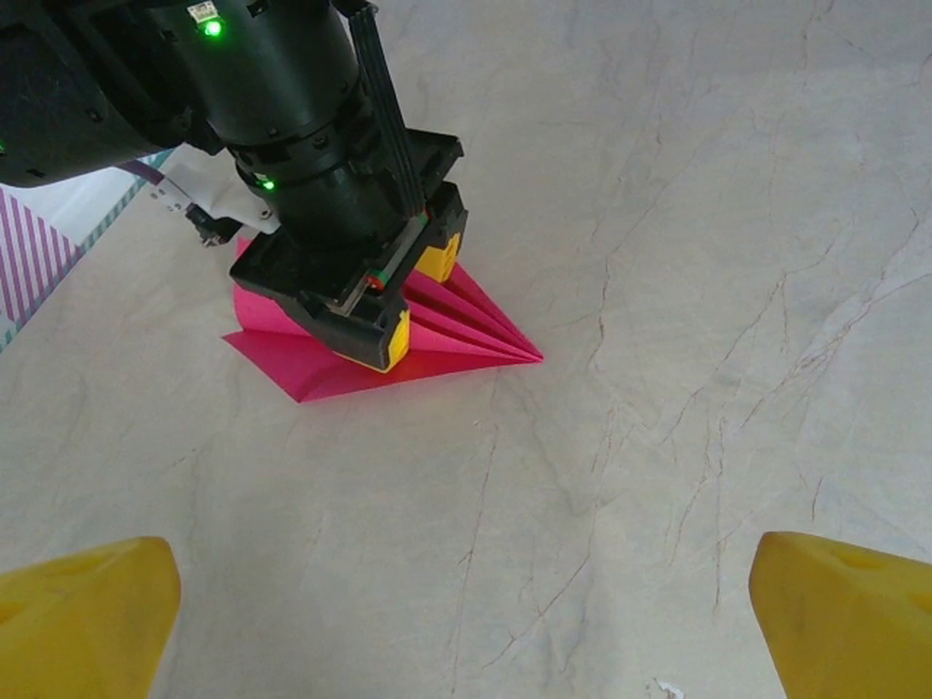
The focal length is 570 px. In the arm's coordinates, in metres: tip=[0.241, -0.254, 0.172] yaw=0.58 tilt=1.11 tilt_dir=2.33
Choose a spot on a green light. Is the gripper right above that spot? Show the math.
Green light: pixel (211, 28)
Spot straight below the gripper: (599, 676)
Gap right in the image ≈ -0.059 m
Gap up in the image ≈ 0.142 m
Image right, in the arm's axes = (cos(yaw), sin(yaw)) = (cos(0.58), sin(0.58)) = (0.836, 0.548)
Image up, in the arm's axes = (-sin(yaw), cos(yaw)) = (-0.548, 0.836)
Move = gap right × image right + gap up × image up = -0.059 × (0.836, 0.548) + 0.142 × (-0.548, 0.836) = (-0.127, 0.086) m
Target = tip + move = (0.241, -0.254) + (-0.127, 0.086) = (0.114, -0.168) m
Distance to move = √((-0.127)² + 0.086²) = 0.153 m
Lined up (within 0.02 m)? 0.153 ≥ 0.02, so no
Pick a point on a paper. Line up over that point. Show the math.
Paper: pixel (460, 334)
Spot straight below the gripper: (599, 676)
Gap right in the image ≈ -0.046 m
Gap up in the image ≈ 0.157 m
Image right, in the arm's axes = (cos(yaw), sin(yaw)) = (cos(0.58), sin(0.58)) = (0.836, 0.548)
Image up, in the arm's axes = (-sin(yaw), cos(yaw)) = (-0.548, 0.836)
Move = gap right × image right + gap up × image up = -0.046 × (0.836, 0.548) + 0.157 × (-0.548, 0.836) = (-0.124, 0.106) m
Target = tip + move = (0.241, -0.254) + (-0.124, 0.106) = (0.117, -0.148) m
Distance to move = √((-0.124)² + 0.106²) = 0.163 m
Lined up to begin with (within 0.02 m)? 0.163 ≥ 0.02, so no
